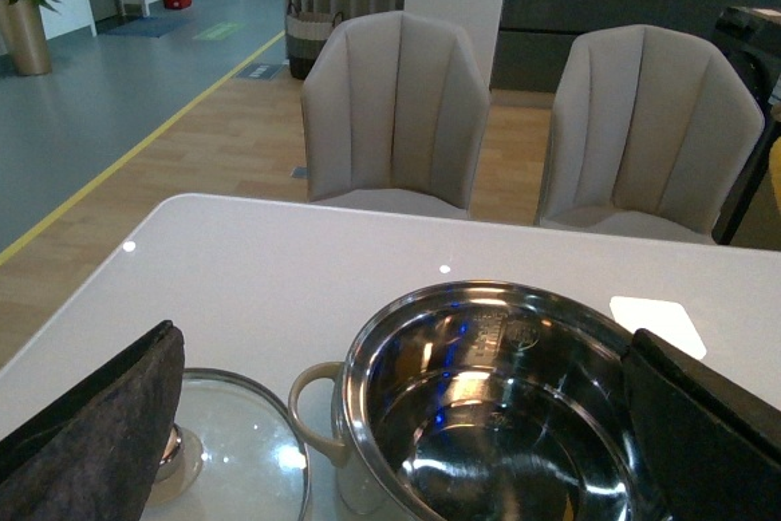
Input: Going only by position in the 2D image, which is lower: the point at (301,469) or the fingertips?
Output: the point at (301,469)
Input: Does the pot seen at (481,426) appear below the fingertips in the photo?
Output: yes
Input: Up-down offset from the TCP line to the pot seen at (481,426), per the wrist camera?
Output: down 29.2 cm
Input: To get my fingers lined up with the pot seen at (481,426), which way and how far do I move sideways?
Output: right 10.0 cm
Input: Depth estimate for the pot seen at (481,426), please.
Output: 44.2 cm
